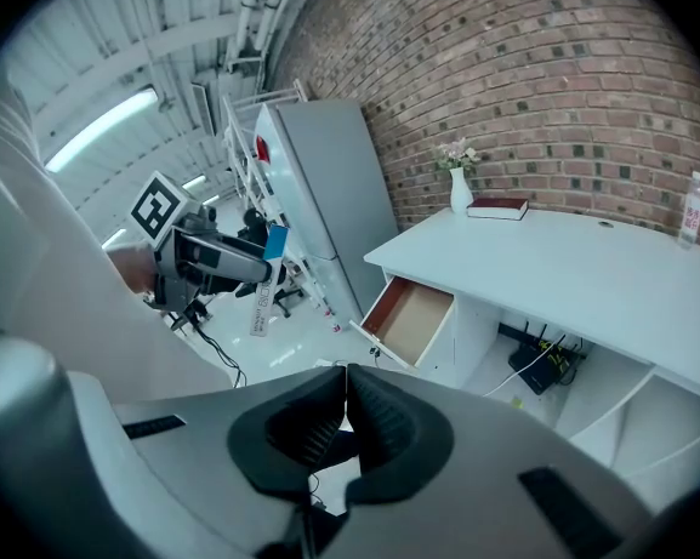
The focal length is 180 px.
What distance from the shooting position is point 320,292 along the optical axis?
5.455 feet

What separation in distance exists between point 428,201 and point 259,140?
3.634 ft

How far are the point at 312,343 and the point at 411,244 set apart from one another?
1239mm

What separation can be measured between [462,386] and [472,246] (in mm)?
791

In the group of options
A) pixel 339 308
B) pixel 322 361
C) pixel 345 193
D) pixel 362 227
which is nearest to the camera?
pixel 345 193

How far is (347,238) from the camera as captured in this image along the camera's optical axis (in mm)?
1072

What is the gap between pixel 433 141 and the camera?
77.5 centimetres

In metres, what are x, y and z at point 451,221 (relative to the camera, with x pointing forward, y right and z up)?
(0.757, 0.471, 0.264)

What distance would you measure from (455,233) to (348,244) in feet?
2.005

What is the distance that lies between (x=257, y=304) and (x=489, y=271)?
1.718ft

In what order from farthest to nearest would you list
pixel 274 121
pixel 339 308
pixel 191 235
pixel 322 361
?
pixel 339 308
pixel 322 361
pixel 274 121
pixel 191 235

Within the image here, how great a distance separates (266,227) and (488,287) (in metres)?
2.158

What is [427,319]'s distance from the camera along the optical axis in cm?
68.5

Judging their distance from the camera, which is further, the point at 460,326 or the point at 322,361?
the point at 322,361

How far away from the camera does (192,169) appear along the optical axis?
300.8 centimetres

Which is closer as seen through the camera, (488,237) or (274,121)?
(488,237)

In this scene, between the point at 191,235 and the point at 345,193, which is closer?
the point at 191,235

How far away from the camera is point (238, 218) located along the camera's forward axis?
4535 mm

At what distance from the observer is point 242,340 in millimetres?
1926

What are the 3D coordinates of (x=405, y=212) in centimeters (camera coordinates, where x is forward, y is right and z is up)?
(122.9, 40.1, 47.4)

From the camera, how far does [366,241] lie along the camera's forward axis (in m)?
1.157

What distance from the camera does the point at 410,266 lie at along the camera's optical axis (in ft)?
1.873

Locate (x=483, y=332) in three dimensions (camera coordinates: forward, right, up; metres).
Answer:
(0.773, 0.654, -0.267)
